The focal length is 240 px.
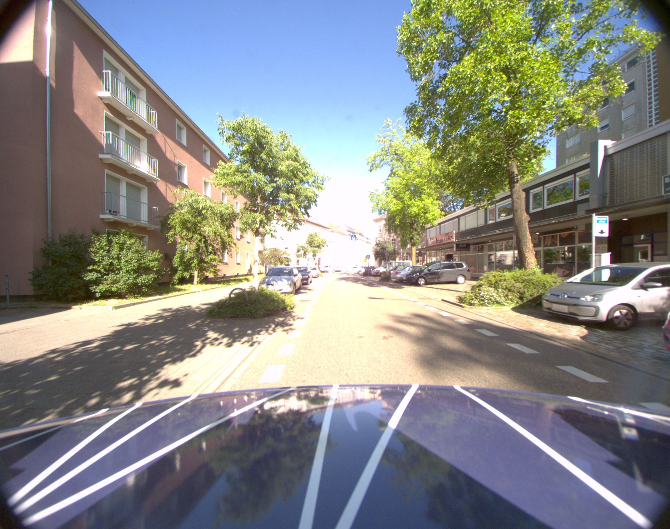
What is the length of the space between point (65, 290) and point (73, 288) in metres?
0.29

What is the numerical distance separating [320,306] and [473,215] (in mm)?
20959

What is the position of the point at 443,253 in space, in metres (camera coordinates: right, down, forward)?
(13.64, -1.81, 29.85)

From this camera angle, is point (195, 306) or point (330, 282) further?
point (330, 282)

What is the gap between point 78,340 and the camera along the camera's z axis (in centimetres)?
523

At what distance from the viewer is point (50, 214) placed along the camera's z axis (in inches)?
351

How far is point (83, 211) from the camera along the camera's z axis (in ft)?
33.1

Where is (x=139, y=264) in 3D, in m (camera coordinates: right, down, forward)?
(-7.93, -0.09, 9.46)

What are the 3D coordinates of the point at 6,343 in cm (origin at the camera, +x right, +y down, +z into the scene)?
(-707, 164, 503)

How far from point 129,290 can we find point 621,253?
22.8 m

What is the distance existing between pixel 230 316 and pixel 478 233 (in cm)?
2378

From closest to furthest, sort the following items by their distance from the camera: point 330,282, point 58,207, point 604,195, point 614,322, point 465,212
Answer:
point 614,322 → point 58,207 → point 604,195 → point 330,282 → point 465,212

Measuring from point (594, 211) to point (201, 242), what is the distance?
854 inches

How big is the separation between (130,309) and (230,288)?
23.8 feet

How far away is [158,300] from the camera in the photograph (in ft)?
33.1

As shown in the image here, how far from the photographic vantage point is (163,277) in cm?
1082

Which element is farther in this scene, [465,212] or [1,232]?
[465,212]

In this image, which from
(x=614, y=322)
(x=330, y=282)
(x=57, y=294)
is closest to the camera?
(x=614, y=322)

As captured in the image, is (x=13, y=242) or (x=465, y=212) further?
(x=465, y=212)

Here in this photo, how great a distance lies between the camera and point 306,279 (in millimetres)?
17559

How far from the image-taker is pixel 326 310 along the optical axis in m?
8.71

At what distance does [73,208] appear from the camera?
31.8 feet

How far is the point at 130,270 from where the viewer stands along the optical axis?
29.6 feet
